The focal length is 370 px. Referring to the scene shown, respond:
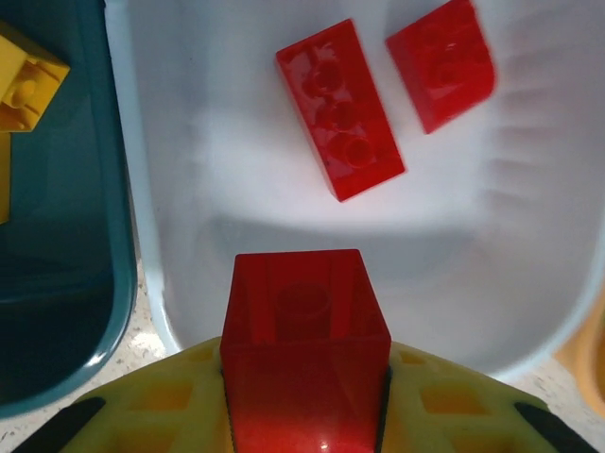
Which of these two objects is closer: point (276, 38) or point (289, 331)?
point (289, 331)

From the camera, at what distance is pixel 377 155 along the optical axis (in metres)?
0.15

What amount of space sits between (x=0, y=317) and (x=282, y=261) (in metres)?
0.15

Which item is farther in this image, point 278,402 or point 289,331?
point 289,331

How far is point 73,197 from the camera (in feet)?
0.53

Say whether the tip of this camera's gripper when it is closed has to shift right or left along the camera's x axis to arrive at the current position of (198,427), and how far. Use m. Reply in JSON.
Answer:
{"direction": "left", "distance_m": 0.017}

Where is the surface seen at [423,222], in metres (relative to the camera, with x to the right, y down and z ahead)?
(0.062, -0.002, 0.188)

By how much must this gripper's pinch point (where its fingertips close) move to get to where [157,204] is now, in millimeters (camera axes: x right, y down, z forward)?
(-44, -41, 15)

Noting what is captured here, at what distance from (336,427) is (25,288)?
162 mm

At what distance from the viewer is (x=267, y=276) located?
3.69 inches

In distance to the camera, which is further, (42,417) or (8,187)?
(42,417)

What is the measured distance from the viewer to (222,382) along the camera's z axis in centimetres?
6.8

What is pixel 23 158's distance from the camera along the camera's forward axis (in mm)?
153

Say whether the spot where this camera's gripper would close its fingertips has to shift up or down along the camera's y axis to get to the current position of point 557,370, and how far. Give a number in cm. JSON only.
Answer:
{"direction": "down", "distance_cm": 5.9}

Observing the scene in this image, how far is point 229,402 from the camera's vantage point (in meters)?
0.06

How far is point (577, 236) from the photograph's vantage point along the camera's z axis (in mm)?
141

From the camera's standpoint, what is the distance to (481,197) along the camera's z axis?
0.604 ft

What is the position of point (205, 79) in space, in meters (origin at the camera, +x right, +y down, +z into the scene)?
(-0.041, -0.062, 0.155)

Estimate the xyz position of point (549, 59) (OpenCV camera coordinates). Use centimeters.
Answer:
(10.3, -6.9, 15.1)

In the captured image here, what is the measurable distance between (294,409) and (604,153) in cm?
13.9

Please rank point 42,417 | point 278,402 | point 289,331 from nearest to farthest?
point 278,402
point 289,331
point 42,417

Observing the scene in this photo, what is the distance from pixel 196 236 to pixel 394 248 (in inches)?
3.91

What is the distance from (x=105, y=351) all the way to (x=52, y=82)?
4.09 inches

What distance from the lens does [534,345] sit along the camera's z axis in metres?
0.14

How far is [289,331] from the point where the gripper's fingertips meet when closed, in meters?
0.008

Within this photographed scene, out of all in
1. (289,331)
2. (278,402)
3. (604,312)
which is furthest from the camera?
(604,312)

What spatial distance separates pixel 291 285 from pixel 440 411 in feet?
0.15
